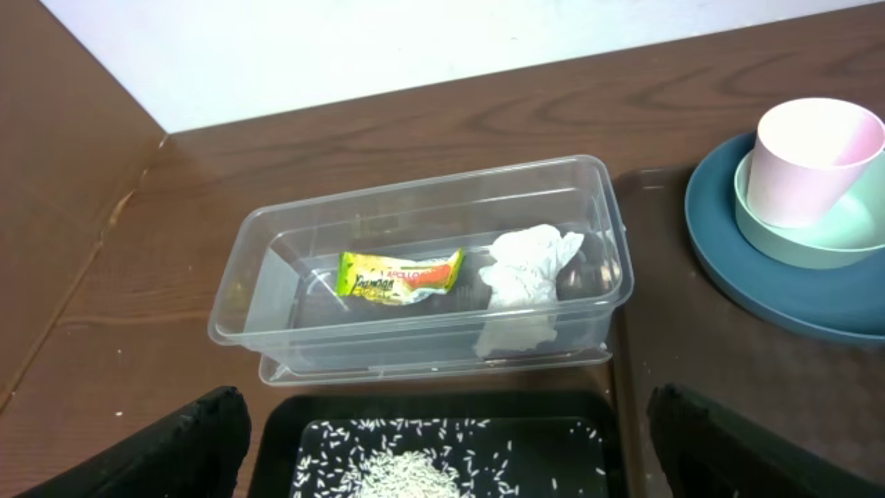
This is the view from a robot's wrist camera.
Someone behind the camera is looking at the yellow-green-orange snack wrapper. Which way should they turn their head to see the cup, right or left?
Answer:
Right
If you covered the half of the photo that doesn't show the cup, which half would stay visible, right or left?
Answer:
Right
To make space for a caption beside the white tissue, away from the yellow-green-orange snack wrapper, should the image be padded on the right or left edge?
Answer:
Right
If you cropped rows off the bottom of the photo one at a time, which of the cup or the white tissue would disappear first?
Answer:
The white tissue
